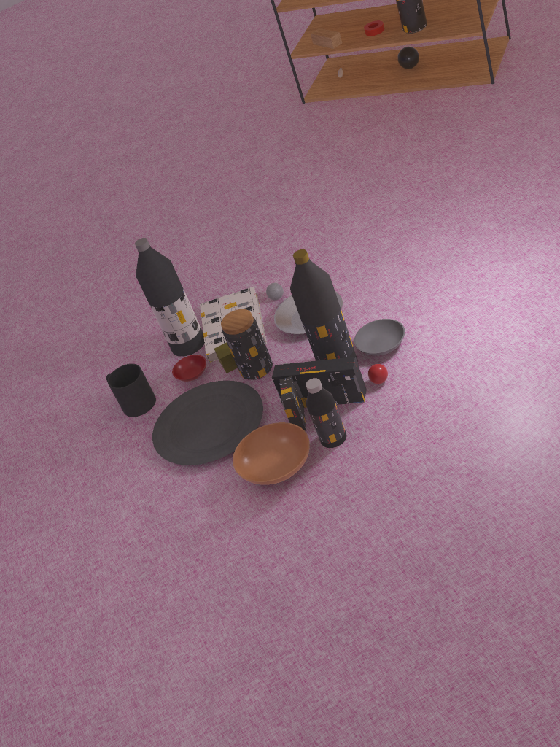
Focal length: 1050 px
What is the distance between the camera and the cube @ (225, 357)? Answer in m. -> 2.40 metres.
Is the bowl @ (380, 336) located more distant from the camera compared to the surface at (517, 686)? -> Yes.
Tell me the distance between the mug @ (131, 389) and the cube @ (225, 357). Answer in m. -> 0.23 metres.
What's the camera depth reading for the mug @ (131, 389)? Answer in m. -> 2.36 metres.
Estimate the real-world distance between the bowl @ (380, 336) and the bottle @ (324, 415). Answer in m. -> 0.34 metres.
